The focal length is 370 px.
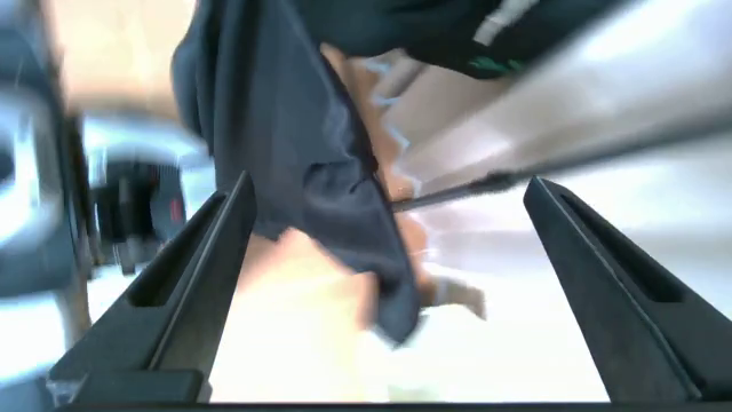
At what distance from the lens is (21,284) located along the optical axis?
326 mm

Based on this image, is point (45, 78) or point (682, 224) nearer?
point (45, 78)

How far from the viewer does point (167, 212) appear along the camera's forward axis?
3.010 feet

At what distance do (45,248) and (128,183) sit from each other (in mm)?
636

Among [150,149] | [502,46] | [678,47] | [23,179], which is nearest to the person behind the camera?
[23,179]

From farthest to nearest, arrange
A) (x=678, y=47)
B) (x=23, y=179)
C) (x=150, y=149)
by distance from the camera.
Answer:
(x=150, y=149), (x=678, y=47), (x=23, y=179)

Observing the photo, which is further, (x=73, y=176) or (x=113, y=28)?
(x=113, y=28)

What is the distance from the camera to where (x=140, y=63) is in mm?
1124

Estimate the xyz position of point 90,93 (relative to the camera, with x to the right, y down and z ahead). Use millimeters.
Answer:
(-811, -339, 1084)

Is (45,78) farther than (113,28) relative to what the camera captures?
No

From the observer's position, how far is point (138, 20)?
113.0 centimetres

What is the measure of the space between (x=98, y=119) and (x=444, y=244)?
3.474 ft

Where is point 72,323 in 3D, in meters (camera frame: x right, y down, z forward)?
(-0.257, 0.104, 0.322)

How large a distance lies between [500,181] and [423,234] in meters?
0.797

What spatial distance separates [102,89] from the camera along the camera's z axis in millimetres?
1093

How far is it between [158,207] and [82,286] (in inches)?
24.02

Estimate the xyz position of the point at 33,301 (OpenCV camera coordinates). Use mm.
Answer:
(-293, 85, 323)

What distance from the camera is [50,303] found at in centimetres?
31.1

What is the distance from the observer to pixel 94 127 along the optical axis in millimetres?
875

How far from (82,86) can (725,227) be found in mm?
1488

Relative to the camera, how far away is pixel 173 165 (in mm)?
926

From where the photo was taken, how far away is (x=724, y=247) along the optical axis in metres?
0.473

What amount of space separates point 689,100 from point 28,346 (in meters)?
0.751
